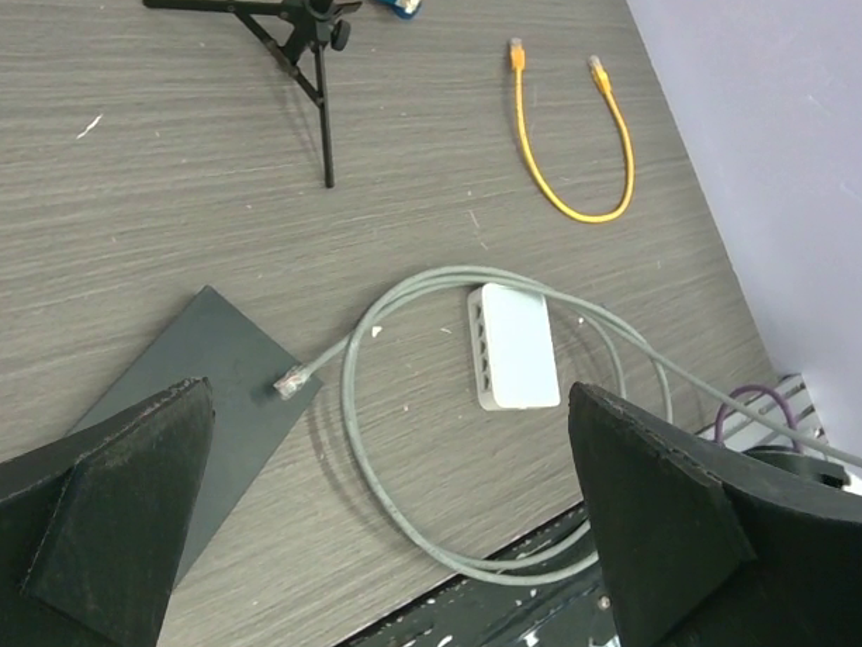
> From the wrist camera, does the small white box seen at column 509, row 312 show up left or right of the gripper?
Right
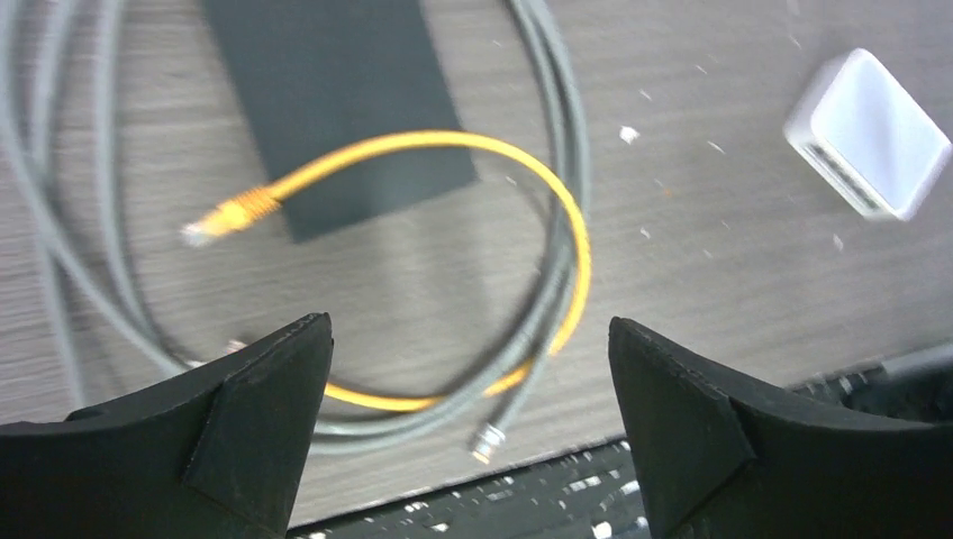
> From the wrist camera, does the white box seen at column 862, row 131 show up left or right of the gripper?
Right
